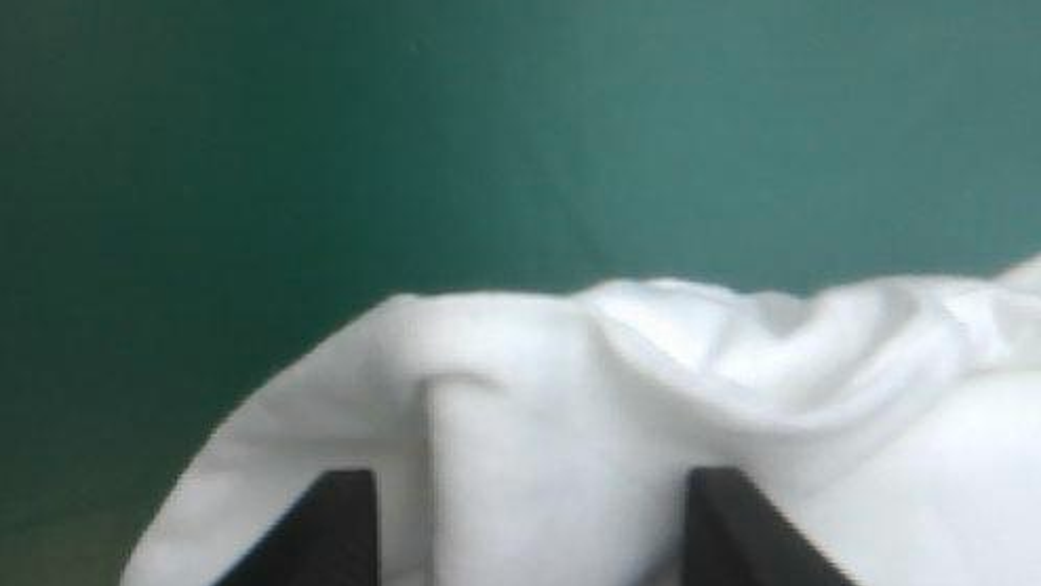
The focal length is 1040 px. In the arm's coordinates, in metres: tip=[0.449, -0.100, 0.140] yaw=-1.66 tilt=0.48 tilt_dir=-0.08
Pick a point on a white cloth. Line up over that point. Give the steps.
White cloth: pixel (989, 445)
Spot straight below the gripper: (542, 535)
Offset right in the picture ≈ 0.061 m
Offset up in the picture ≈ 0.009 m
Picture right, in the arm's axes = (cos(yaw), sin(yaw)) = (cos(-1.66), sin(-1.66)) = (-0.089, -0.996)
Picture up, in the arm's axes = (-sin(yaw), cos(yaw)) = (0.996, -0.089)
Move = offset right × picture right + offset up × picture up = 0.061 × (-0.089, -0.996) + 0.009 × (0.996, -0.089) = (0.004, -0.062) m
New position = tip + move = (0.449, -0.100) + (0.004, -0.062) = (0.453, -0.162) m
Distance to move = √(0.004² + (-0.062)²) = 0.062 m
Lined up to begin with (within 0.02 m)? 0.062 ≥ 0.02, so no
